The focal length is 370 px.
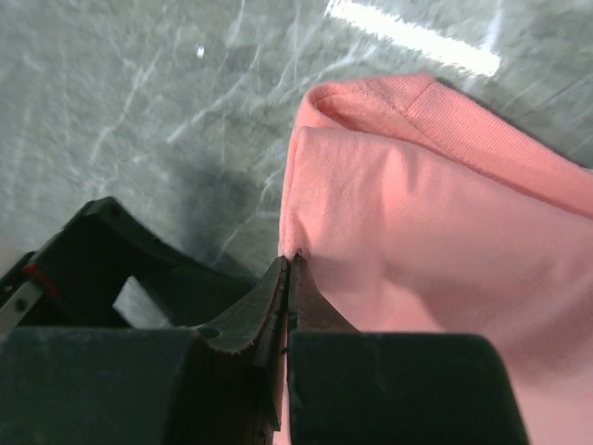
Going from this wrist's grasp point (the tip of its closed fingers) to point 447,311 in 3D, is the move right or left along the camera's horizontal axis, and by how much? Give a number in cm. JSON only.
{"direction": "right", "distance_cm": 7.0}

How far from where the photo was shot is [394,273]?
16.7cm

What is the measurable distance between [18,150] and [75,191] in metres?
0.097

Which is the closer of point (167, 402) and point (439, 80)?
point (167, 402)

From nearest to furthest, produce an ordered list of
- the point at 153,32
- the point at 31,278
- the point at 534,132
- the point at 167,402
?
the point at 167,402 → the point at 534,132 → the point at 31,278 → the point at 153,32

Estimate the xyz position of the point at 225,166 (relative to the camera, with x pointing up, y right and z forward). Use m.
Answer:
(0.034, -0.049, 0.228)

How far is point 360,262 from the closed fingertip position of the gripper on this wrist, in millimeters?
35

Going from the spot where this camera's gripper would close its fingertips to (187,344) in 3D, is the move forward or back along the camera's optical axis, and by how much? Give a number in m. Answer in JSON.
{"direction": "back", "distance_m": 0.116}

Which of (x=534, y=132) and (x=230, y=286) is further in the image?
(x=230, y=286)

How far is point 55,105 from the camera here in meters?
0.307

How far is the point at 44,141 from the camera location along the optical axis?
1.094ft

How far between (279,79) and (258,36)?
2.5 cm

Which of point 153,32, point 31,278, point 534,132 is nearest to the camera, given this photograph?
point 534,132

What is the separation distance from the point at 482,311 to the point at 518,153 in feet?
0.221

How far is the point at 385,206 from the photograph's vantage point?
158 mm

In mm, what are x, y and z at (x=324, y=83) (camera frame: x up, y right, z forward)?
(62, 9, 164)

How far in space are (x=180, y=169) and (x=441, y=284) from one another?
182 mm

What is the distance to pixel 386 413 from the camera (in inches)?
1.15

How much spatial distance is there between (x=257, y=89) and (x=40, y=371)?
0.188 m

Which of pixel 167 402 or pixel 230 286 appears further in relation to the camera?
pixel 230 286

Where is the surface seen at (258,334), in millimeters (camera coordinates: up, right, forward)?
(-23, -9, 74)

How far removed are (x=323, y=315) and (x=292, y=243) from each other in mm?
73

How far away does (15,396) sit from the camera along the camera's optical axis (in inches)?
1.19

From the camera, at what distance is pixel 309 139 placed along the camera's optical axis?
157mm

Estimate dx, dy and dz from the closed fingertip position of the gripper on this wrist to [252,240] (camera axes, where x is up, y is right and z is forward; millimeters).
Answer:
(6, -28, 85)

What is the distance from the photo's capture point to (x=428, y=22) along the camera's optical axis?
0.147 metres

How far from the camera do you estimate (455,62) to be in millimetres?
147
